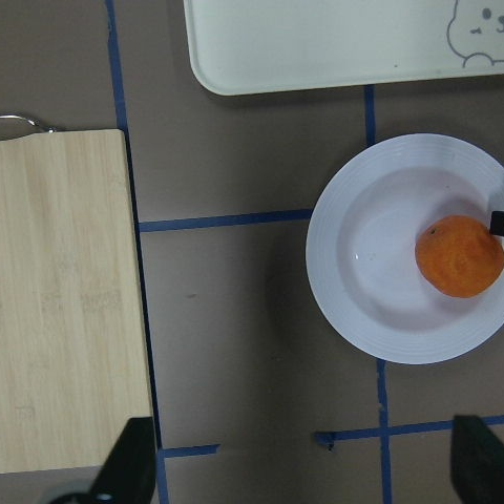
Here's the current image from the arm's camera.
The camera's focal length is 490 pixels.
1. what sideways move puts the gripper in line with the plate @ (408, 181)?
127 mm to the right
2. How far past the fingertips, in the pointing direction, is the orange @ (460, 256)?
276 mm
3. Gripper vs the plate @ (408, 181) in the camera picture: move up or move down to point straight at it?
Up
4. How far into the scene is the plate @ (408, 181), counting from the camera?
468 mm
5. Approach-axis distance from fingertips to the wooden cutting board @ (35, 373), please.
307 mm
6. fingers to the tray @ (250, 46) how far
393 mm
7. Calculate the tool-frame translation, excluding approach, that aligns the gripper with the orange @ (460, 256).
161 mm to the right / 24 mm up
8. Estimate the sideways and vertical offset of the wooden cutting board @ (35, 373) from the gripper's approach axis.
237 mm to the left / 95 mm down
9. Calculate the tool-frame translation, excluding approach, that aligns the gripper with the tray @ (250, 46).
25 mm to the left / 218 mm up
